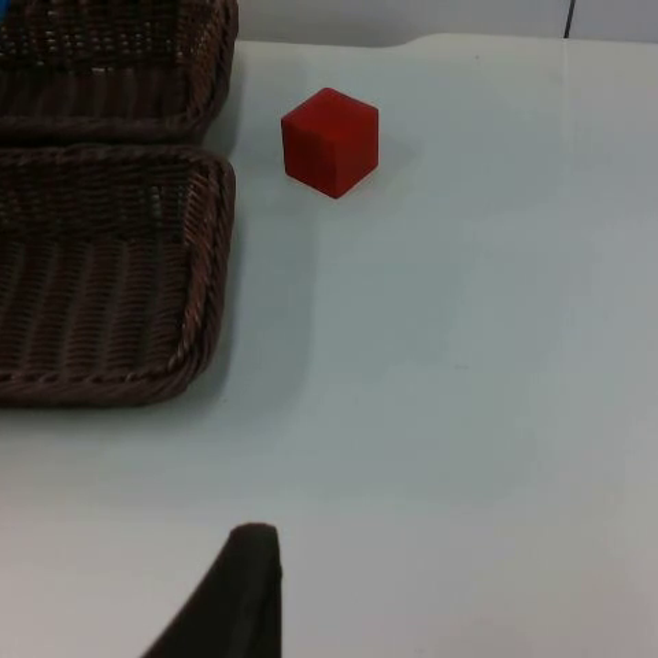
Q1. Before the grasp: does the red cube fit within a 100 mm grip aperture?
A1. Yes.

